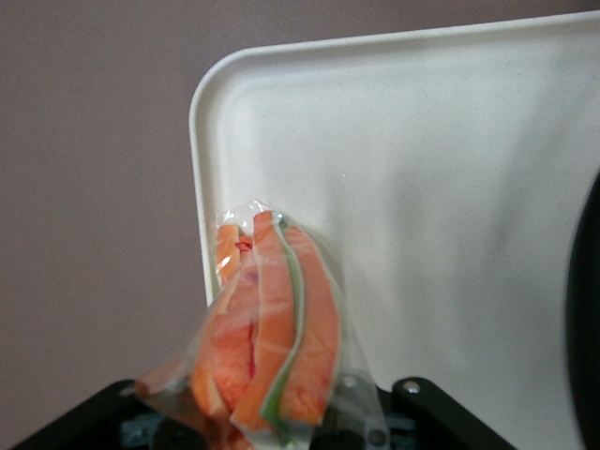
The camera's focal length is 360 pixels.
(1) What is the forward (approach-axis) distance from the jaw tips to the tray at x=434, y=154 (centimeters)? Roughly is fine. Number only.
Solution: 3
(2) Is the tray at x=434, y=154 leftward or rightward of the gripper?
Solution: right
